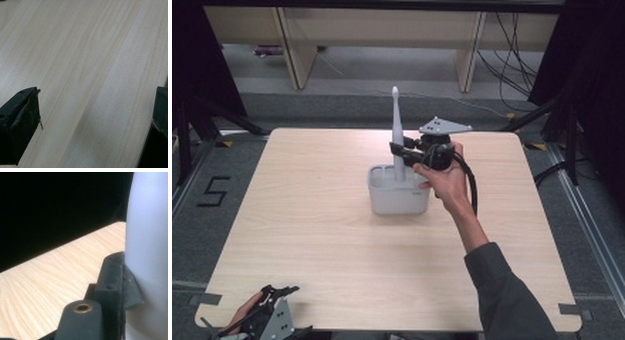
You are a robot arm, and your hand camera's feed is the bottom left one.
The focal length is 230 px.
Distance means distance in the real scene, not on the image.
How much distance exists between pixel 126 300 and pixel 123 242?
442 mm

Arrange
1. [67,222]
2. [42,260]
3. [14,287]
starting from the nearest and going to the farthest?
[14,287] < [42,260] < [67,222]

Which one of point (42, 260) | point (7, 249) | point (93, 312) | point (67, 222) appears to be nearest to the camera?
point (93, 312)

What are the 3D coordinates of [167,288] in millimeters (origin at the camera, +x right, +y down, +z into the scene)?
(32, 13, 85)

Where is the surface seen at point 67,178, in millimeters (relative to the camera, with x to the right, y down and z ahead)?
(-52, -257, 789)

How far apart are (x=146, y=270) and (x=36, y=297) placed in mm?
356

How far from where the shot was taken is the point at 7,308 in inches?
16.15

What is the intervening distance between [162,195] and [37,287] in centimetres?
38.7

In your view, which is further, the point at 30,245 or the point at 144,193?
the point at 30,245

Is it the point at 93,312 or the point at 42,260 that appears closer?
the point at 93,312

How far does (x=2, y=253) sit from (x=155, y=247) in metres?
0.731

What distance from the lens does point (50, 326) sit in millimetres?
360

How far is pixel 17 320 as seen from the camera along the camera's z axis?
15.13 inches

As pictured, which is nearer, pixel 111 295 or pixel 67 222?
pixel 111 295

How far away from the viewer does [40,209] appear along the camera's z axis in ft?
2.547

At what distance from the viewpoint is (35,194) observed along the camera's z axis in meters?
0.752

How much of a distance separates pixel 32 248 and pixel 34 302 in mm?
419

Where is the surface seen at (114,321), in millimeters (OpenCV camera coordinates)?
(10, 21, 73)

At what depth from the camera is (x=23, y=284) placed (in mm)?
454

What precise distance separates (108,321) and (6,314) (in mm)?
359

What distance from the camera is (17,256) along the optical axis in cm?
78.7

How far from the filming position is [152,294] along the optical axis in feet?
0.282

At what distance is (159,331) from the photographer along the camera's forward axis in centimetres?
9.2
